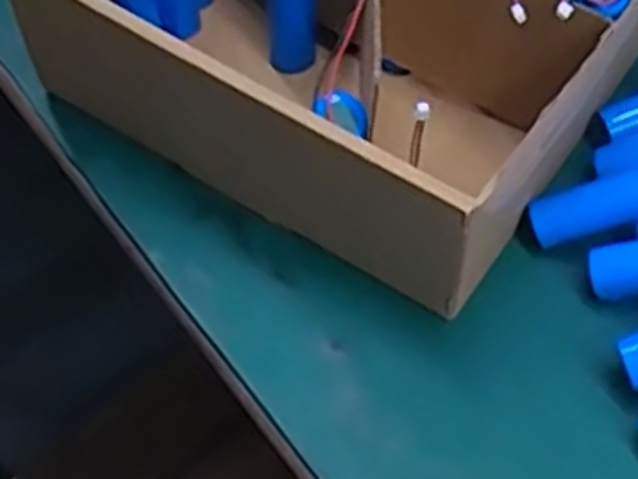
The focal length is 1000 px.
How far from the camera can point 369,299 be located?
1.190ft

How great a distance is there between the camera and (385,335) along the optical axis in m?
0.352

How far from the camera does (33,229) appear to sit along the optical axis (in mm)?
1276

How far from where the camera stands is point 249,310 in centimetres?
36.2

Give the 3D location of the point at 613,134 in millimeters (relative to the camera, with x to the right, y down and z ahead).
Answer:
(114, -40, 380)

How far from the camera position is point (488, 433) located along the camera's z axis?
1.068ft

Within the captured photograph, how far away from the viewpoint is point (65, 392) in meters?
1.101

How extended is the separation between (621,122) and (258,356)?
0.166 metres

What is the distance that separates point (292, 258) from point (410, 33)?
0.319 ft

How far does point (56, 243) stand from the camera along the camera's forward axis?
1.282 meters

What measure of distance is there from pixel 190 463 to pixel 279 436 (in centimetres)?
61.5

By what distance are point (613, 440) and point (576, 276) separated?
6.6 cm

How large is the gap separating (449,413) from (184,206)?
0.433 ft

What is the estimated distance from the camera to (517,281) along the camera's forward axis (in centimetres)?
36.4

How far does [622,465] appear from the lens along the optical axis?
0.321 meters

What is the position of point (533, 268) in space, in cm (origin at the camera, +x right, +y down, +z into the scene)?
(8.0, 1.1, 36.6)

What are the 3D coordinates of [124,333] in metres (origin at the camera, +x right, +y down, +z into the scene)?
(-0.213, 0.105, 1.116)
